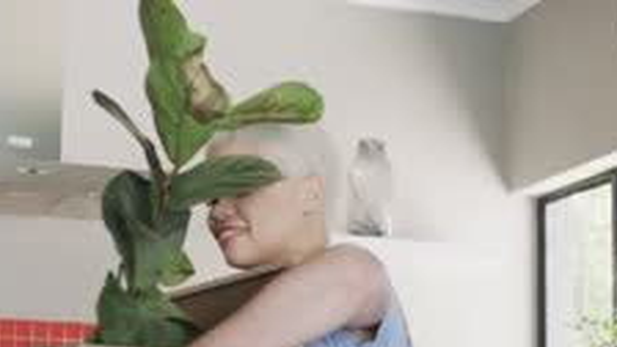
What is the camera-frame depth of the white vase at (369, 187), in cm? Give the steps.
Edges: (370, 137), (368, 236)
Real size parallel to the image plane ≈ 30.7 cm
Apparent size = √((370 - 368)² + (236 - 137)²) = 99 px
Focal length ≈ 1550 px
Distance from the camera = focal length × real size / apparent size = 1550 × 30.7 / 99 = 480.7 cm
